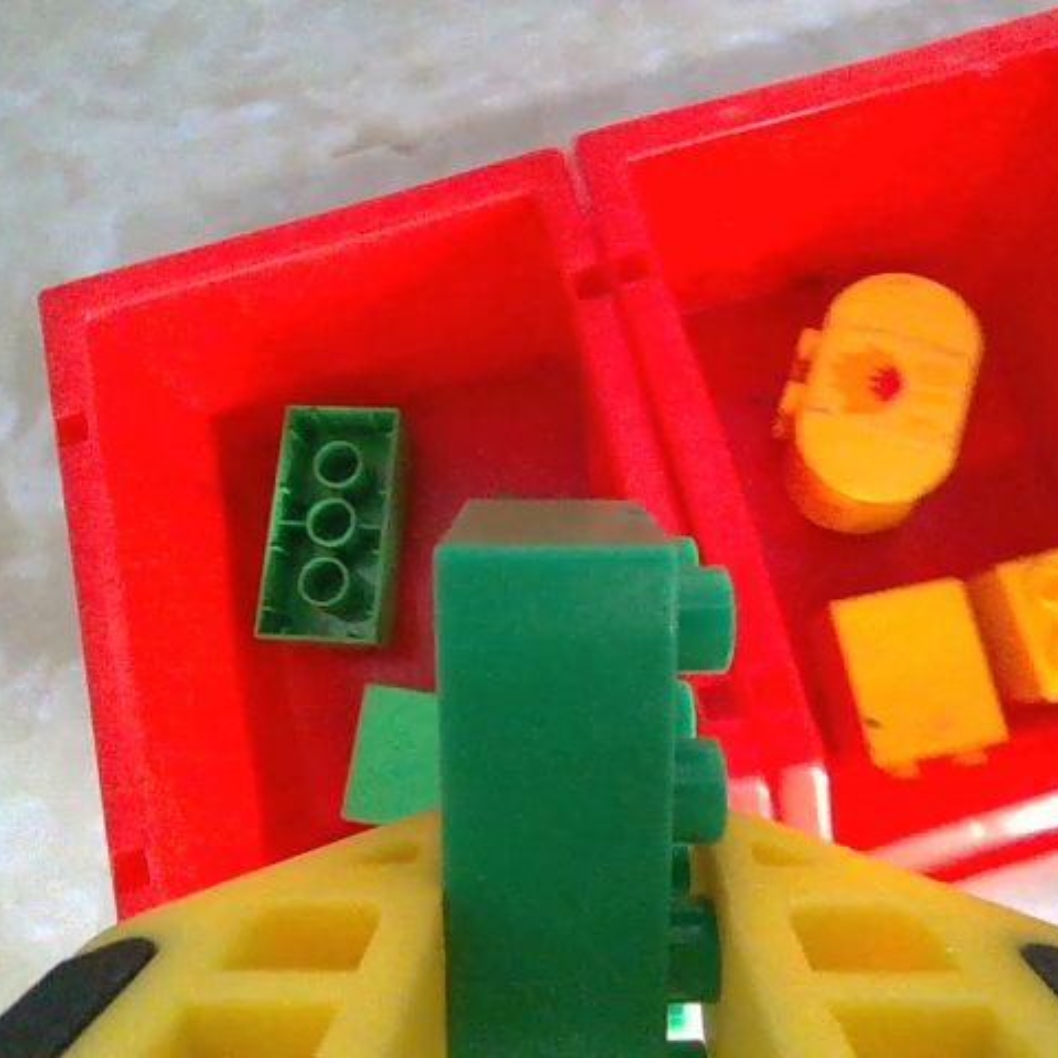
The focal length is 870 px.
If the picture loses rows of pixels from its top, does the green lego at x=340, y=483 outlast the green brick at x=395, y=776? no
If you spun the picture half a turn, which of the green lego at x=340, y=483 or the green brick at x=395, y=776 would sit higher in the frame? the green brick
